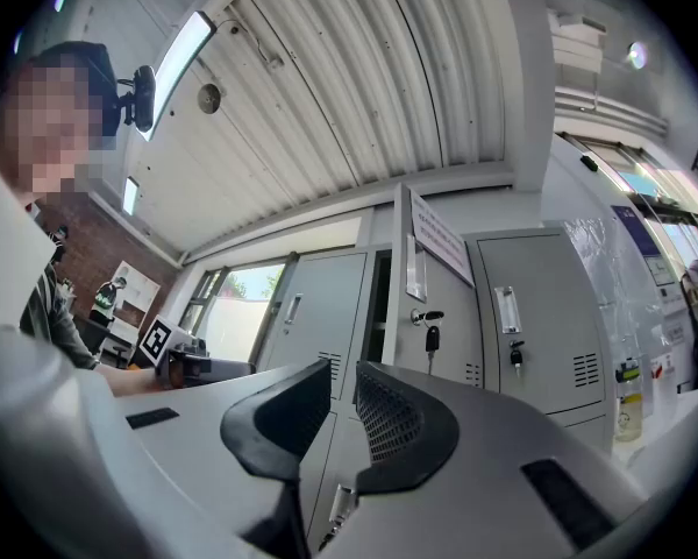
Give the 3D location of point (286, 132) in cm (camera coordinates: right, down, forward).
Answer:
(-49.4, -117.0, 109.9)

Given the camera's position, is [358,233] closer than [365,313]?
No

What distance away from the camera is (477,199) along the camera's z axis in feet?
3.400

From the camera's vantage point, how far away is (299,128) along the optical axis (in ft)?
3.502

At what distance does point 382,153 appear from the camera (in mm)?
1185

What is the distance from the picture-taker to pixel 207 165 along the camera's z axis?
1.372 meters

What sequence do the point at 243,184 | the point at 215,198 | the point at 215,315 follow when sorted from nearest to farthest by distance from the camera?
the point at 243,184
the point at 215,198
the point at 215,315

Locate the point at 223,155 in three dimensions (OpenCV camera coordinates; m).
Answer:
(-1.228, -1.212, 1.276)

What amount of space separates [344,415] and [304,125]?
166.8 cm

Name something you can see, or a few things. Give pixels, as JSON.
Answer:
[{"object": "key", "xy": [431, 335]}]

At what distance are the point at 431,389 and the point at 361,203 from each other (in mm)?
1495

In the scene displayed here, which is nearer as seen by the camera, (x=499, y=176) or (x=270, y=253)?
(x=499, y=176)

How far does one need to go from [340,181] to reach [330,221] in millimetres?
391

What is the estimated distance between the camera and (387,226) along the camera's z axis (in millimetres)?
1246

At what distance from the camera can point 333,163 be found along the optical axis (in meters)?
1.323

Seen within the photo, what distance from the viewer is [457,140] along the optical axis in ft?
3.121

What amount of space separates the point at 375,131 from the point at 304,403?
1.511 m

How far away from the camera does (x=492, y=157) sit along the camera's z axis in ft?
3.144
